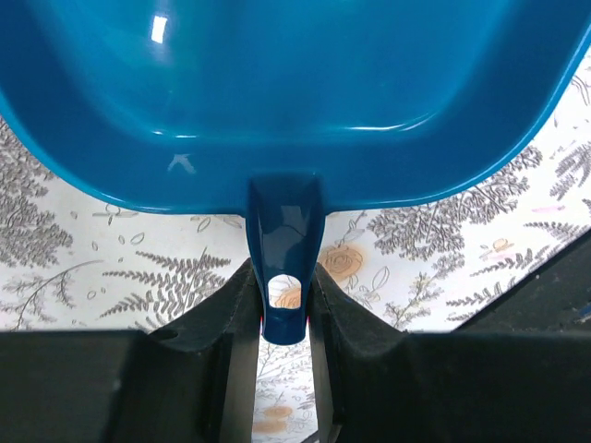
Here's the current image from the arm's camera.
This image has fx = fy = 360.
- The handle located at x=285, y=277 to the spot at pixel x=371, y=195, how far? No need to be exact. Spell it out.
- Four centimetres.
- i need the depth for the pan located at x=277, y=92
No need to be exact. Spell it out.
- Ten centimetres.
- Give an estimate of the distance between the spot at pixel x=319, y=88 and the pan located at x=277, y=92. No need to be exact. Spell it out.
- One centimetre.
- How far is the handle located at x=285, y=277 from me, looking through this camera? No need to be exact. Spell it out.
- Twelve centimetres.
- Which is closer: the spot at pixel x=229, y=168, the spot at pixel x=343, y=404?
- The spot at pixel x=343, y=404.
